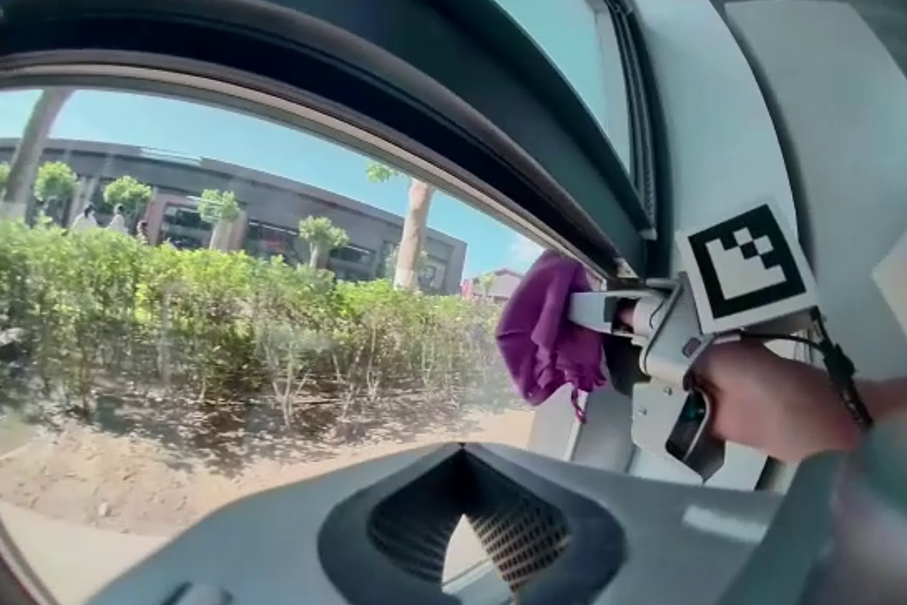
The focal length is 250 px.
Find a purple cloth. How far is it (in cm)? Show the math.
Position in the image: (549, 353)
Endpoints: (533, 267), (560, 387)
Size in the image = √((560 - 533)² + (387 - 267)²) = 123 px
Physical size ≈ 11.8 cm
Depth = focal length × physical size / size in the image = 250 × 11.8 / 123 = 24.0 cm
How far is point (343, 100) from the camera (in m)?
0.13
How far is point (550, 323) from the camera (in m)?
0.21
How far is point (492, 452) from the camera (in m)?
0.09
